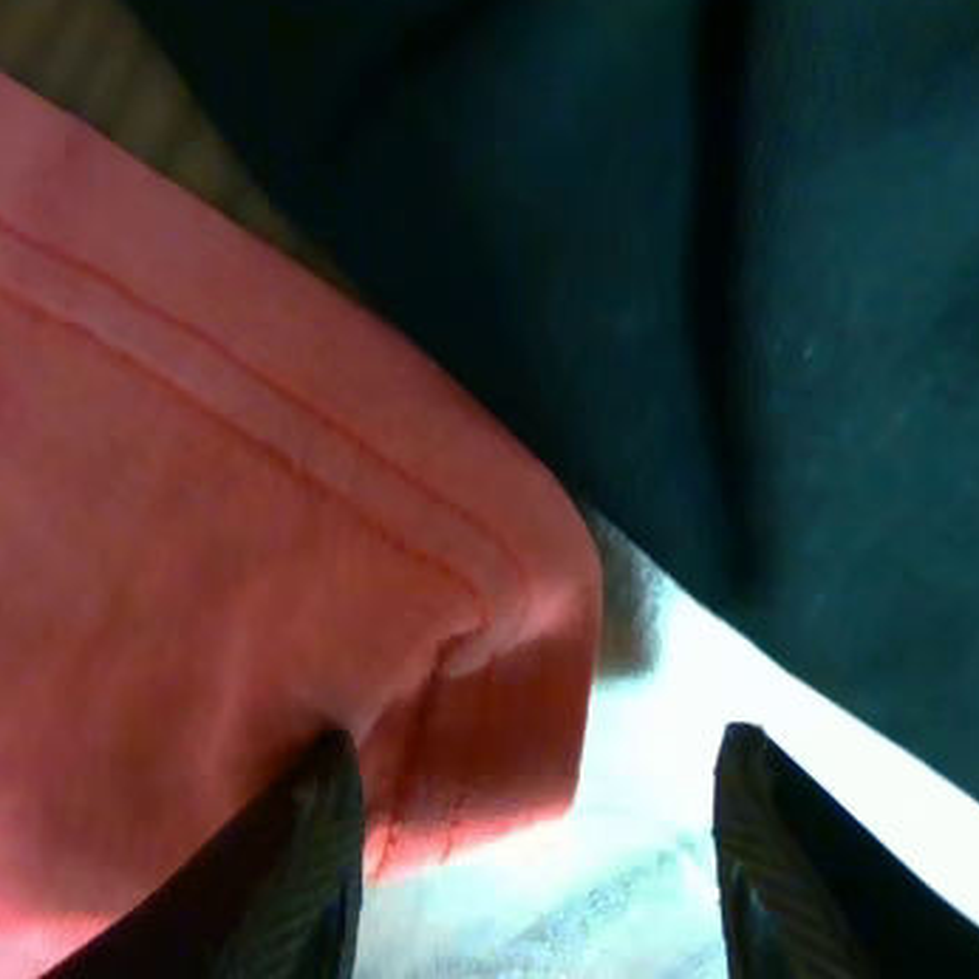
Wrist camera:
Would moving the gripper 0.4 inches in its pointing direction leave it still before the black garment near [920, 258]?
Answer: yes
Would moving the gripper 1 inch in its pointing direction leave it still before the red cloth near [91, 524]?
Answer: no
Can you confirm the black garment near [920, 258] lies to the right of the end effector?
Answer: yes
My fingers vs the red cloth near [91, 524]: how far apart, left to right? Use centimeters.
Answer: 4.6 left
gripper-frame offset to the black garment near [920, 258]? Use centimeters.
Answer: 3.9 right, 5.2 up, 2.0 forward
